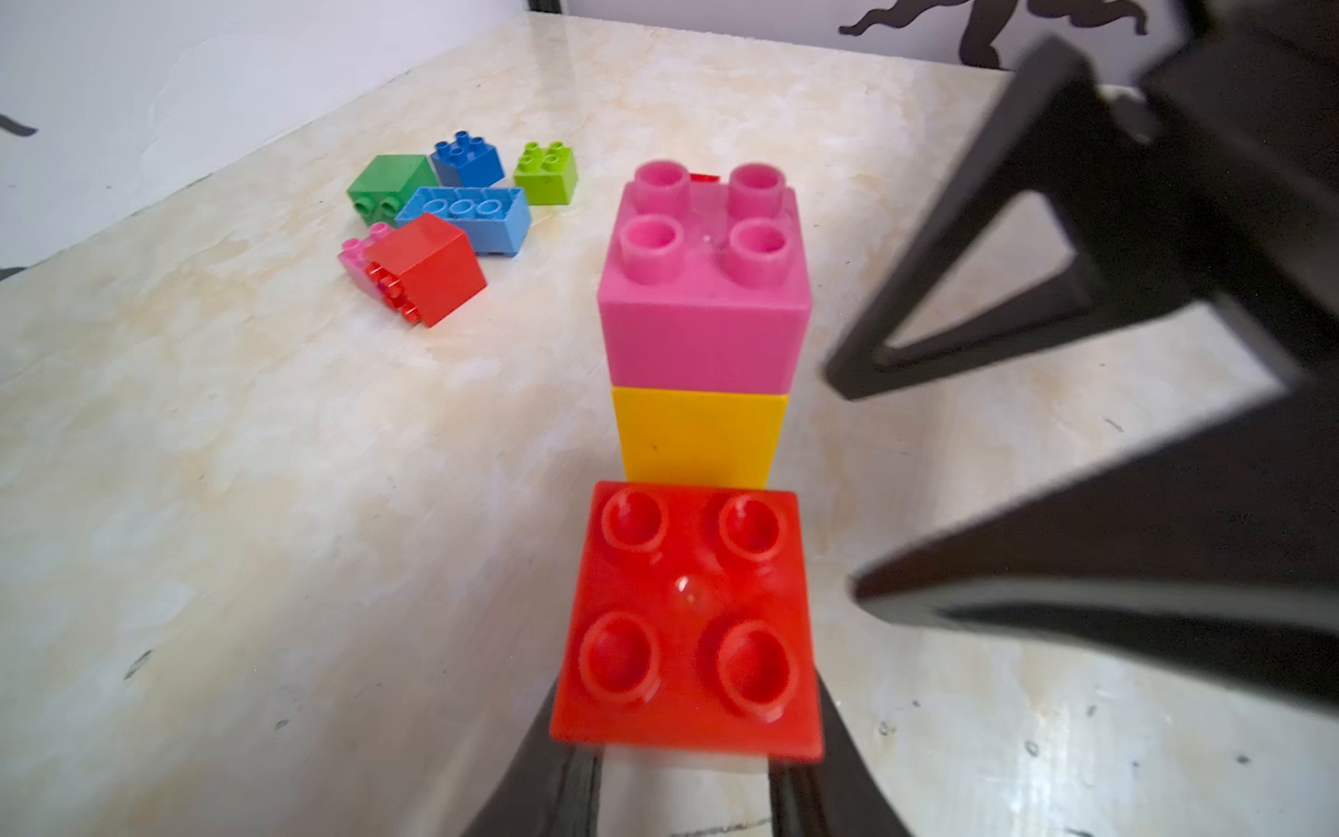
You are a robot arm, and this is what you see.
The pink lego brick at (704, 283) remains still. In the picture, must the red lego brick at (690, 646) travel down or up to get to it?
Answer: up
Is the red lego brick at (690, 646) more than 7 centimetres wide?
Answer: nope
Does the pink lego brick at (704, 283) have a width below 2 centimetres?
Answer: nope
